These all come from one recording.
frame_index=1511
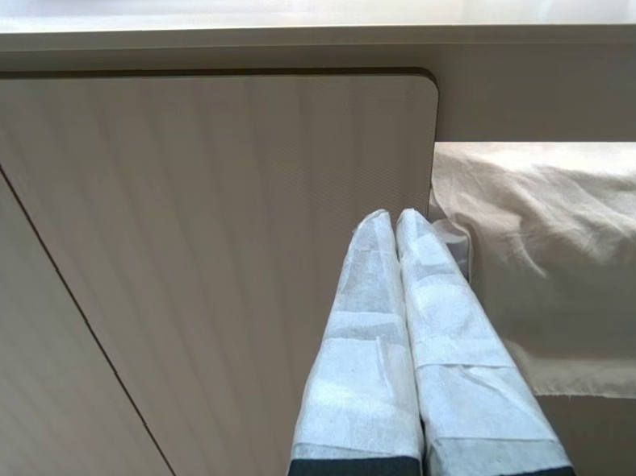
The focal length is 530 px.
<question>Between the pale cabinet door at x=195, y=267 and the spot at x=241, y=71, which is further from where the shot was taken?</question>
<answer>pale cabinet door at x=195, y=267</answer>
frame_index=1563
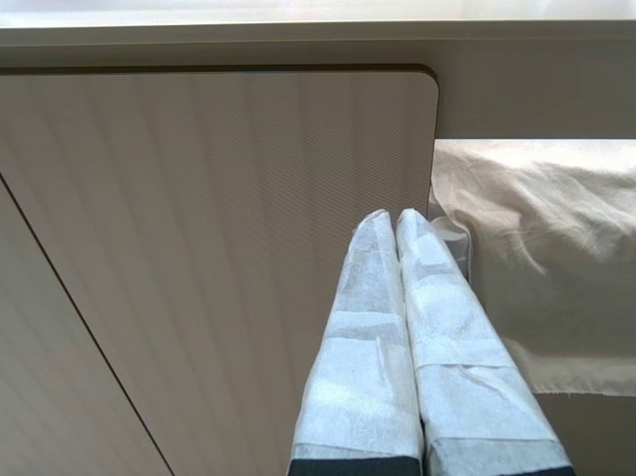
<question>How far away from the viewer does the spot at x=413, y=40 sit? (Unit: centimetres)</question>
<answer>41.7</answer>
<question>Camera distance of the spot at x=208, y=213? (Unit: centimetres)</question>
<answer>53.8</answer>
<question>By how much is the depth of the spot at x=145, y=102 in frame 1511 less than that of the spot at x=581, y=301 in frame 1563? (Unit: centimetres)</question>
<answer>26.2</answer>
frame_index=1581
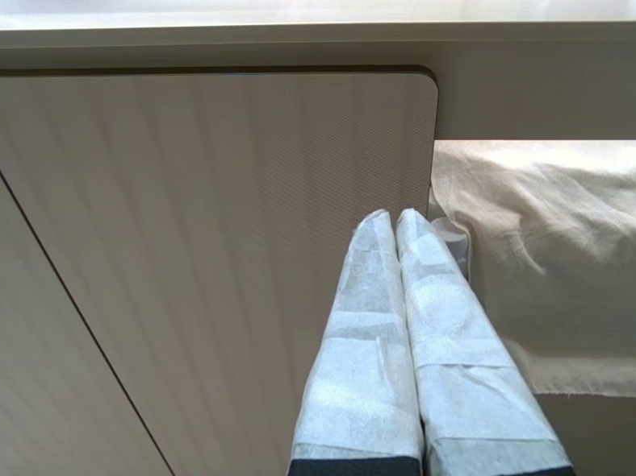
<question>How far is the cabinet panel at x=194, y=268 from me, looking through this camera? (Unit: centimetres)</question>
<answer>59.5</answer>
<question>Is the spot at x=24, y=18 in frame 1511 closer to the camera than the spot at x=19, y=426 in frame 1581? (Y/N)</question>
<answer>Y</answer>
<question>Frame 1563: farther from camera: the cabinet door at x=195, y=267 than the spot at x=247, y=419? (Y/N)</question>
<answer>N</answer>
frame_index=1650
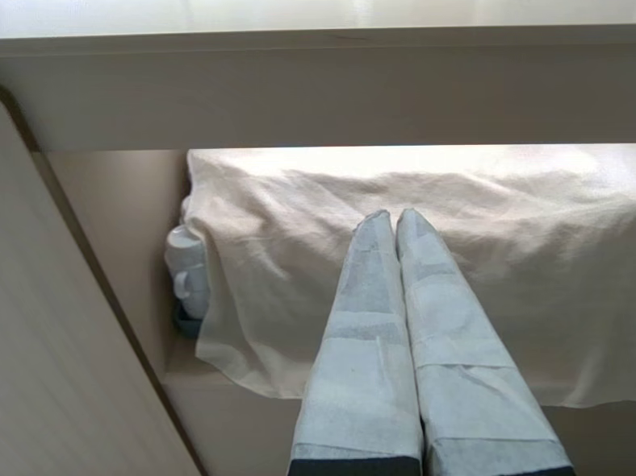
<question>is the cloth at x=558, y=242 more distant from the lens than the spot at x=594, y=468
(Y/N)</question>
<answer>N</answer>
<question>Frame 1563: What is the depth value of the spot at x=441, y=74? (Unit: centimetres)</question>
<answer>43.5</answer>
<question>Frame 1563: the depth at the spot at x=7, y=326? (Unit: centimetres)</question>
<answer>69.9</answer>
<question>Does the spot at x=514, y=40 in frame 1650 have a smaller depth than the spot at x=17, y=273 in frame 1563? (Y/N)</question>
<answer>Y</answer>
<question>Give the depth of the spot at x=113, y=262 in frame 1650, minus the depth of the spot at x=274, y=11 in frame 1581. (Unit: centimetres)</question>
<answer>19.4</answer>
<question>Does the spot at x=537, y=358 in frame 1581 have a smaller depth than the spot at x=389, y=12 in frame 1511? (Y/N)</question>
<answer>N</answer>
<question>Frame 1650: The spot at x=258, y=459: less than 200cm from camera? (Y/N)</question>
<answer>Y</answer>
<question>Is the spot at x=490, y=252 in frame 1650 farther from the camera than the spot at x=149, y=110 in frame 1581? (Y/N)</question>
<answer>Y</answer>
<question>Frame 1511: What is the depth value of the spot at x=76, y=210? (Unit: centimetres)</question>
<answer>55.2</answer>
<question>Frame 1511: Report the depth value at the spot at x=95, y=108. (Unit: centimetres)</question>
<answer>46.9</answer>
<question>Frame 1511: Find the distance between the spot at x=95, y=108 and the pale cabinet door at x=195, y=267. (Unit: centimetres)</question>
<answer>19.9</answer>
